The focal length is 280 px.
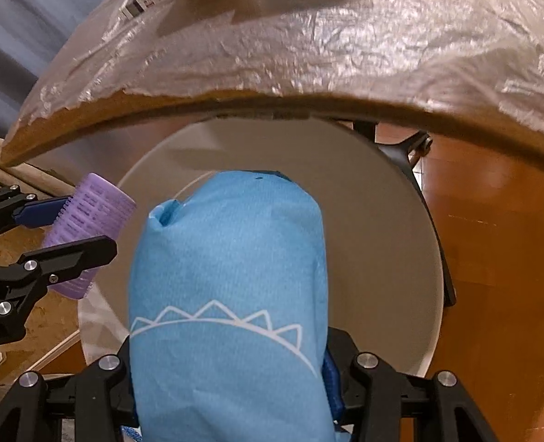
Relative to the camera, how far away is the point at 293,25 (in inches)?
4.67

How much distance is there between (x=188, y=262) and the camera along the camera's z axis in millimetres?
75

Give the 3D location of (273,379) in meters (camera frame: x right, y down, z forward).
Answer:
(0.001, 0.039, 0.062)

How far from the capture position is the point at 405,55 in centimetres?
9.5

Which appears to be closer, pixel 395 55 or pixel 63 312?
pixel 395 55

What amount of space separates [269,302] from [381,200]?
0.122 m

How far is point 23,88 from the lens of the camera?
1.799ft

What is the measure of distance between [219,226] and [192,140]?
174 millimetres

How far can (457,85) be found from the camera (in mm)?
84

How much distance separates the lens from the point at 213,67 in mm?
122

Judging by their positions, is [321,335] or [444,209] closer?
[321,335]

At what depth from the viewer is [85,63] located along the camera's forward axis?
0.183 m

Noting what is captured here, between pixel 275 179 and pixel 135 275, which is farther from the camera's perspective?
pixel 275 179

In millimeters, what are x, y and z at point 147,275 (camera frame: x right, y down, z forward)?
(-36, 16, 76)

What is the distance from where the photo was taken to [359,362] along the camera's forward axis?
0.247ft

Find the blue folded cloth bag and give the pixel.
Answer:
(229, 322)

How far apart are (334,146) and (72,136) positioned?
0.181 metres

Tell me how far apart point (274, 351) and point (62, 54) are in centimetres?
39.7
